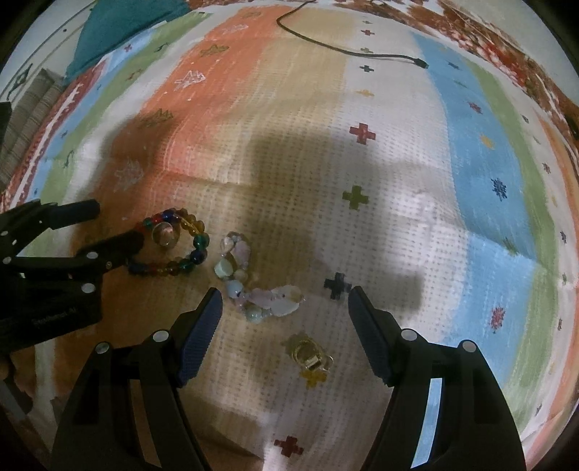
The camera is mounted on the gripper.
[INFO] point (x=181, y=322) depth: 81 mm
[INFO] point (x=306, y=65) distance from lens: 176 mm
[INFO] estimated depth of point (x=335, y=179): 138 mm
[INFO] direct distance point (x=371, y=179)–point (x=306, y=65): 147 mm
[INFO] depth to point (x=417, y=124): 149 mm
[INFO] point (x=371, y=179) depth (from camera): 135 mm
